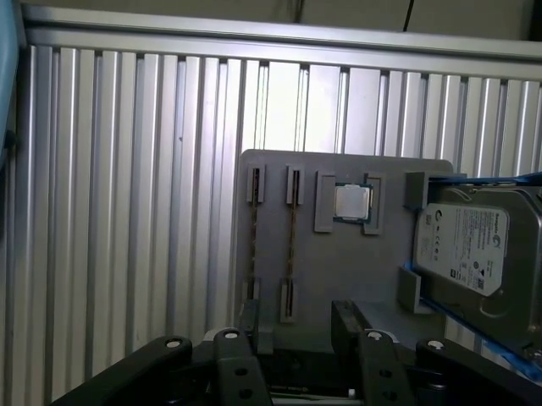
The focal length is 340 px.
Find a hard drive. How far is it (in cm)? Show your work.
Pixel: (478, 233)
Endpoints: (477, 185), (477, 330)
Size in pixels = 330 - 185 = 145 px
Physical size: about 10.0 cm
Depth = focal length * physical size / size in pixels = 340 * 10.0 / 145 = 23.4 cm
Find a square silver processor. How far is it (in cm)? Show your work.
Pixel: (352, 198)
Endpoints: (351, 220), (353, 184)
Size in pixels = sqrt((353 - 351)^2 + (220 - 184)^2) = 36 px
Physical size: about 3.3 cm
Depth = focal length * physical size / size in pixels = 340 * 3.3 / 36 = 31.2 cm
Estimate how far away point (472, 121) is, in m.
0.327
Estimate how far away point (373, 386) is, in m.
0.079
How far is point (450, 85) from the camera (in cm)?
32.4
